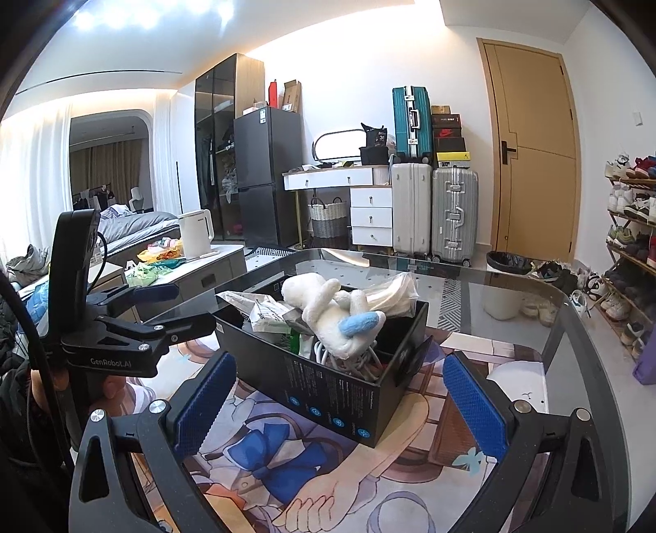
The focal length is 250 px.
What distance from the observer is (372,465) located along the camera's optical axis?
0.151m

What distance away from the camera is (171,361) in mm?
258

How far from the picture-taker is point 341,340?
0.151 metres

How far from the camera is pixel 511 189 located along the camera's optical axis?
1.753 meters

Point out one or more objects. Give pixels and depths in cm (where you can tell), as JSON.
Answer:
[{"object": "black box", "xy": [328, 390], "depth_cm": 16.1}, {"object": "glass table", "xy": [513, 295]}]

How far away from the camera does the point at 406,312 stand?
0.197 m

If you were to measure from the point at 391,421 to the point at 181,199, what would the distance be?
12.211ft

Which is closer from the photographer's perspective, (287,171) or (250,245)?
(287,171)

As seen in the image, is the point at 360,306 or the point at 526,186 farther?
the point at 526,186

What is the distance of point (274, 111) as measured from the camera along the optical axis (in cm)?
192.4

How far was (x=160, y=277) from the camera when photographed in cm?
85.5

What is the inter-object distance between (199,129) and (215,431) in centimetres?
335.7

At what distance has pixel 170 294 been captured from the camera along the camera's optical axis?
234 mm

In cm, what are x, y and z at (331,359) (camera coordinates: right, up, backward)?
(-0.7, -5.1, -16.5)

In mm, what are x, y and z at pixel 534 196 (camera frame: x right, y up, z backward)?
(1740, 787, -1673)

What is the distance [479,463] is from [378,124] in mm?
2500

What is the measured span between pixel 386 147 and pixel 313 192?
0.913 m

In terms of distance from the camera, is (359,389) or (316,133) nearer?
(359,389)
